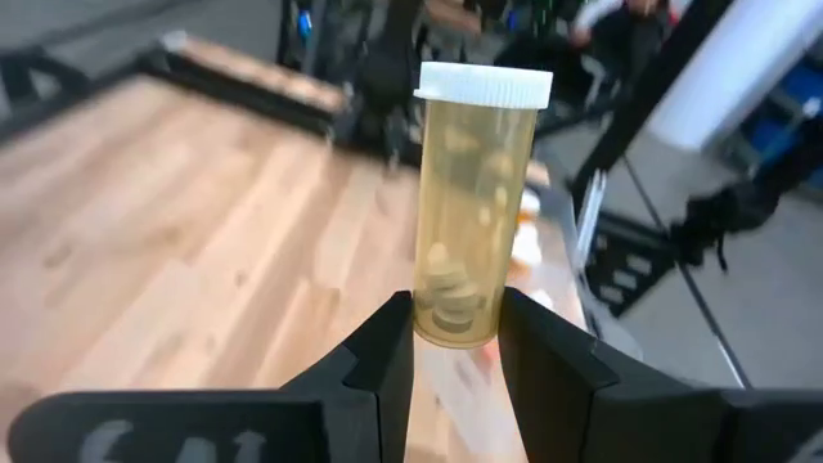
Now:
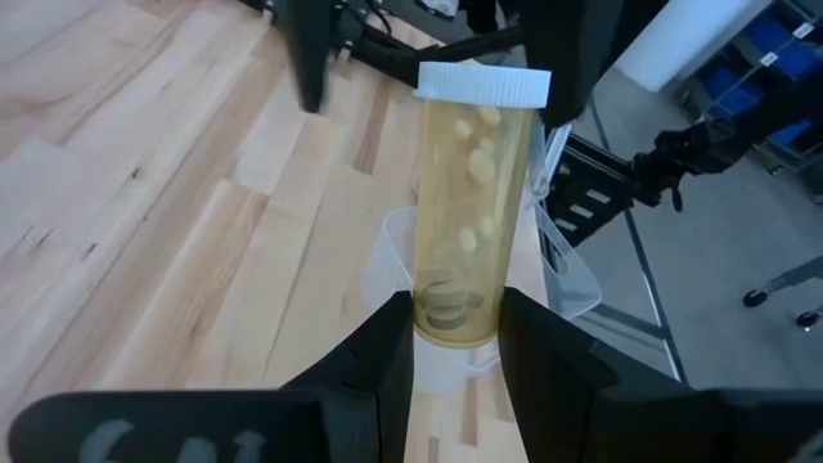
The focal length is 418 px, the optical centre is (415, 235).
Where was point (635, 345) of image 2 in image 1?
hidden
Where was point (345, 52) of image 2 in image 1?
[393, 160]
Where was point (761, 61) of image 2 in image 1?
[803, 109]
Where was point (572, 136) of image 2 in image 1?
[605, 211]
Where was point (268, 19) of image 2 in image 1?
[330, 147]
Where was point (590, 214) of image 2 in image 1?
[633, 283]
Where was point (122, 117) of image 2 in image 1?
[228, 237]
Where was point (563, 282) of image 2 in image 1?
hidden
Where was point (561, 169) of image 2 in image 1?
[598, 242]
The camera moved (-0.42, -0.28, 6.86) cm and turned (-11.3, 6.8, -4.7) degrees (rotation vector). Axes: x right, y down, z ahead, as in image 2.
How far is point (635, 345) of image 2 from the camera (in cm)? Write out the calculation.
Same point in image 1: hidden, so can't triangulate
Depth by eye: about 187.6 cm
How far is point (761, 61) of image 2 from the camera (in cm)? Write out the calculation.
Same point in image 1: (803, 109)
Lens distortion: small
With the camera's turn undone = (803, 109) rotated by (11.3, -6.8, 4.7) degrees = (754, 61)
Shift in x = 754 - 761 = -7 px, too small to triangulate
Depth by eye: about 374.6 cm
